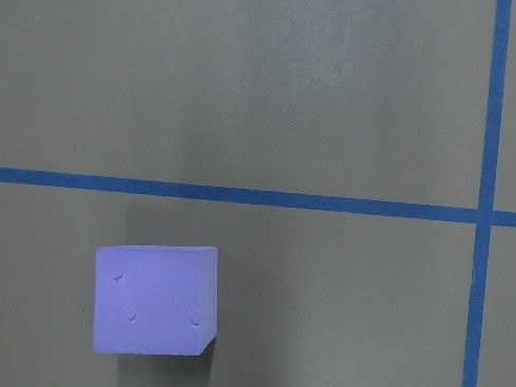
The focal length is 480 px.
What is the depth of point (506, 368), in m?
0.332
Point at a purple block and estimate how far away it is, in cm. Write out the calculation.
Location: (154, 291)
Opposite edges: (155, 353), (156, 246)
Span in pixels = √((156 − 155)² + (353 − 246)²) = 107 px
Physical span ≈ 6.1 cm
Depth = focal length × physical span / span in pixels = 480 × 6.1 / 107 = 27.4 cm
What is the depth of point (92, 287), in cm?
34.1
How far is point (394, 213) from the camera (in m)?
0.336
